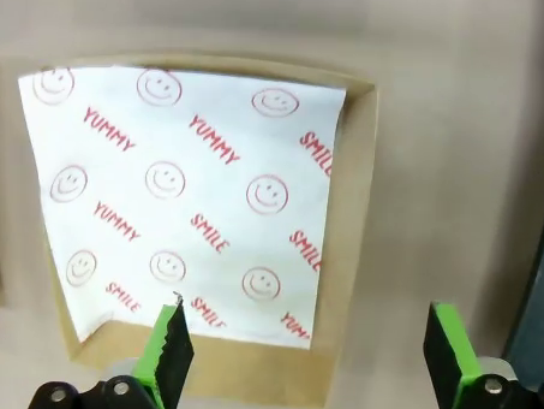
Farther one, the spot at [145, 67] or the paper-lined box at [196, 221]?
the paper-lined box at [196, 221]
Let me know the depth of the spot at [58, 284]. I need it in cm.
18.5 cm
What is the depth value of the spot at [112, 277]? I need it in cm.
20.8 cm
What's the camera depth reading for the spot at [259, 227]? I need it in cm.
19.3 cm
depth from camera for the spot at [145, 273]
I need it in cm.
20.7 cm
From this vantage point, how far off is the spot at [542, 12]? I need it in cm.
14.7 cm
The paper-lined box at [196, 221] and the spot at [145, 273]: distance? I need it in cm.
4.0 cm
